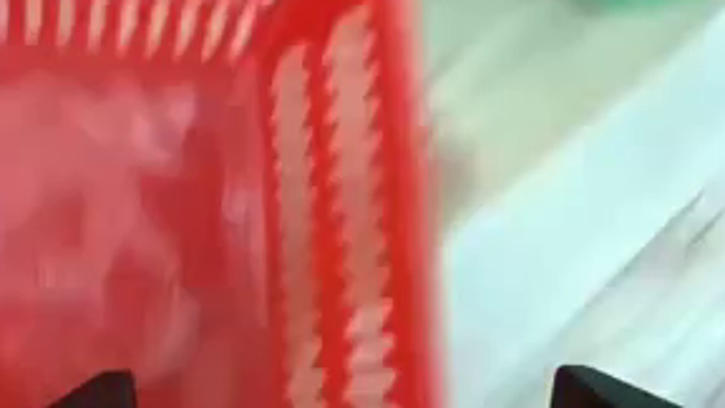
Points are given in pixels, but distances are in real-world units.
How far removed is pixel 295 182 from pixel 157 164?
0.111 feet

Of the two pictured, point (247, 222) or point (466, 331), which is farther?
point (466, 331)

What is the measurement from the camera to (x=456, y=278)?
0.23 metres

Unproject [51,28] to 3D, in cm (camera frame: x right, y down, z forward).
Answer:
(-7.1, -4.0, 18.3)

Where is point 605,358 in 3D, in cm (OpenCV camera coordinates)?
(7.2, 4.7, 25.0)

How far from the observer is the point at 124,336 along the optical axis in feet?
0.60

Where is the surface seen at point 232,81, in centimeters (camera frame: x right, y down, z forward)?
(-3.3, -3.1, 20.6)

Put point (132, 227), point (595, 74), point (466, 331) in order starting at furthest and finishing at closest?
1. point (595, 74)
2. point (466, 331)
3. point (132, 227)

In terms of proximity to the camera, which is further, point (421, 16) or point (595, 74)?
point (595, 74)

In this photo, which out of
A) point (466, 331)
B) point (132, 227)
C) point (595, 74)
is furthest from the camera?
point (595, 74)

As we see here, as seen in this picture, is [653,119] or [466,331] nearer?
[466,331]

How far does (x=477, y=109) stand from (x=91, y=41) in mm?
111

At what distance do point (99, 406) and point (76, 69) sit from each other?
0.394 ft

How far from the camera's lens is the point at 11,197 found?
0.18 metres

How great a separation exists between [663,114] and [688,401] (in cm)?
9.2

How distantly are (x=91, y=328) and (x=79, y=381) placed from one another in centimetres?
1.2

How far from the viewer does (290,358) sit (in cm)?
19.8

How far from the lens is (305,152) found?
199 mm

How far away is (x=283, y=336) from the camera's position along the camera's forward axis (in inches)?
7.86

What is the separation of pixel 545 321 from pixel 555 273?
0.049 ft

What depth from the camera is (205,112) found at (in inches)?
7.93

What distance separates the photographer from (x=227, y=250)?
0.20 meters

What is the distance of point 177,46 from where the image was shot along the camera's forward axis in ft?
0.65
